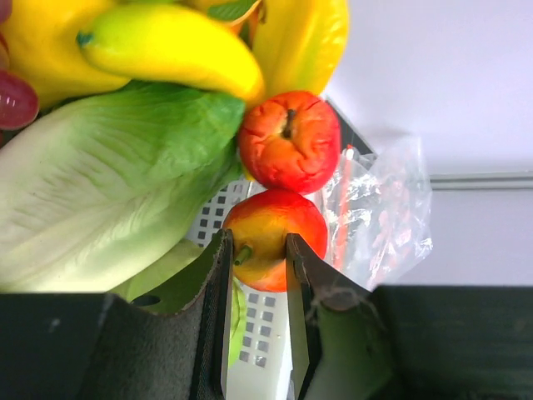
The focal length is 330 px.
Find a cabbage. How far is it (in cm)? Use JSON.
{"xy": [108, 179], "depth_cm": 14.9}
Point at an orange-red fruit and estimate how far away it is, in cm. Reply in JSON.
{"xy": [289, 135], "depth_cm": 18.3}
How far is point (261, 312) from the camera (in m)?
0.24
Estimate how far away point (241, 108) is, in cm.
18.3
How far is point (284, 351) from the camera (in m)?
0.23
